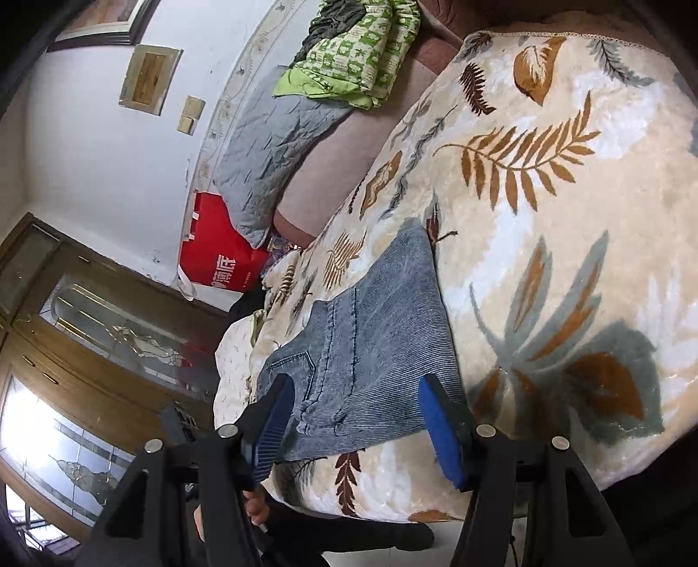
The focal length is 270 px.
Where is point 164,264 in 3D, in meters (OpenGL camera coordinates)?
(-1.161, 0.266, -1.333)

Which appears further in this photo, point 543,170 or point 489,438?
point 543,170

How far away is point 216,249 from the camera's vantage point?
85.9 centimetres

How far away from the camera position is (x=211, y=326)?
1.471 m

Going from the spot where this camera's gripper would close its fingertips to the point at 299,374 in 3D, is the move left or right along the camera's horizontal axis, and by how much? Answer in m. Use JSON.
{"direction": "left", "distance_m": 0.078}

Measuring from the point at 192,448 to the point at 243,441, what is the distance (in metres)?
0.018

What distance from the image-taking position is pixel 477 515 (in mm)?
44

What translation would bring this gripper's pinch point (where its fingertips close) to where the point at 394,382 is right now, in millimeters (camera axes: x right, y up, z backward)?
(30, -21, -70)

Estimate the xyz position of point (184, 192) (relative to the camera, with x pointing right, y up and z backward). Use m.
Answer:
(-0.802, 0.543, -1.000)

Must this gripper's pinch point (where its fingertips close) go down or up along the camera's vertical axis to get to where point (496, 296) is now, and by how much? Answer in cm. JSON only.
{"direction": "up", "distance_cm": 4.3}

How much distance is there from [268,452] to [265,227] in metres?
0.907

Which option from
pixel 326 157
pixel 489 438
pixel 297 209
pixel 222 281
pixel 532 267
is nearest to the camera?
pixel 489 438

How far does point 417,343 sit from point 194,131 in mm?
1191

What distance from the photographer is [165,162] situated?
0.862m

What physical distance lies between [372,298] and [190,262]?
81.9 centimetres

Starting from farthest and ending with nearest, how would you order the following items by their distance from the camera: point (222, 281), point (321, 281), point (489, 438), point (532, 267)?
point (222, 281) > point (321, 281) > point (532, 267) > point (489, 438)

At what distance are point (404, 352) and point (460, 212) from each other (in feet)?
0.447

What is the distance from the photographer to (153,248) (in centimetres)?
123.1

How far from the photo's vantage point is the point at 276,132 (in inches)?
24.16

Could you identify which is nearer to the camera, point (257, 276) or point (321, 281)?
point (321, 281)

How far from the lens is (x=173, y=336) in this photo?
1.288 m

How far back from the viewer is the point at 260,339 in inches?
26.42

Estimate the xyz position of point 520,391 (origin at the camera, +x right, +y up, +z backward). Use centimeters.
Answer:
(9.4, -4.8, -12.4)

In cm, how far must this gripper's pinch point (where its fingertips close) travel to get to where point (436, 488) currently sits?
10.7

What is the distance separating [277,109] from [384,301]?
696 mm

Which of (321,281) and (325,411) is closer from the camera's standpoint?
(325,411)

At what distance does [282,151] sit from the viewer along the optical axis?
2.132 feet
